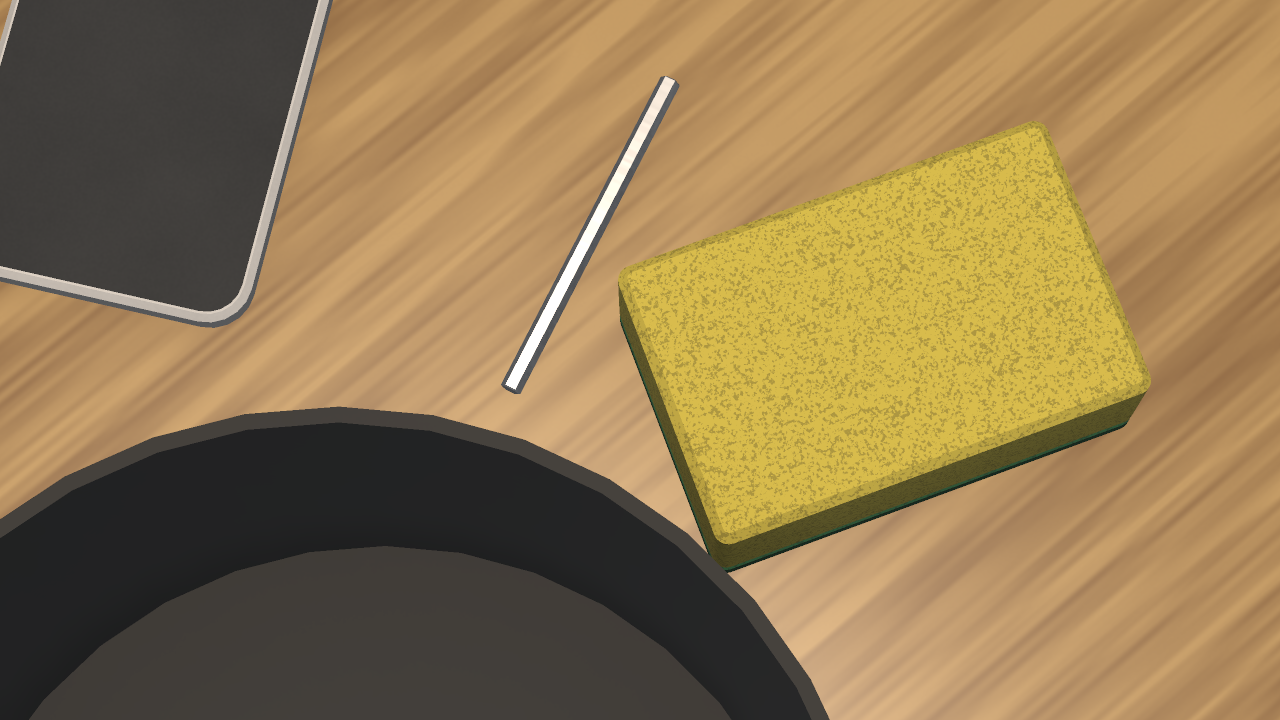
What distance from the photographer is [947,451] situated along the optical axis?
0.710 meters

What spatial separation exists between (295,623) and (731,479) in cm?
10.2

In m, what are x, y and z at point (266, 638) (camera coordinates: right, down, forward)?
(-0.080, 0.060, 0.736)

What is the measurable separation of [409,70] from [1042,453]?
0.165 metres

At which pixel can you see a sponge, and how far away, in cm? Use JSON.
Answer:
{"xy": [881, 345], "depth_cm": 71.5}

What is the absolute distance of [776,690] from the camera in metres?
0.646

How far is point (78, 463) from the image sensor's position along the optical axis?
2.458 ft

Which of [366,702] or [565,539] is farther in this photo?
[366,702]

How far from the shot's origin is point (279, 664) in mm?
735

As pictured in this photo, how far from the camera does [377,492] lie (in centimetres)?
68.9

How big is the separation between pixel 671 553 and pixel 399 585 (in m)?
0.117

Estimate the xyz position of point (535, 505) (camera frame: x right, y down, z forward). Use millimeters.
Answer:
(-20, 28, 669)

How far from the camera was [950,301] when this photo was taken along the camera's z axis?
71.7 cm

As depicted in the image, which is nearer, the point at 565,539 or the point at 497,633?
the point at 565,539

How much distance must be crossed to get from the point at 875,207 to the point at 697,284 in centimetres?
4.1

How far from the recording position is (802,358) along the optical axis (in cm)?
71.5

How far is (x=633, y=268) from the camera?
72.0 cm
